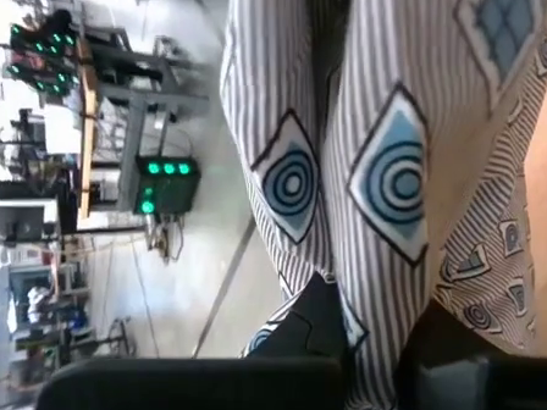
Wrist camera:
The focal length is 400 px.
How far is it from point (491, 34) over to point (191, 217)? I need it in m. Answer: 3.552
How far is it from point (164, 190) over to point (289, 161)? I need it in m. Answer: 3.315
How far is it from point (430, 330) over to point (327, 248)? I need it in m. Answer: 0.028
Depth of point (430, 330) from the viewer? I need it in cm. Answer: 6.5
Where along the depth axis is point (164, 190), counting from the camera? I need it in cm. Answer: 327.3
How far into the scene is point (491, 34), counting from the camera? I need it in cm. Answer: 5.9
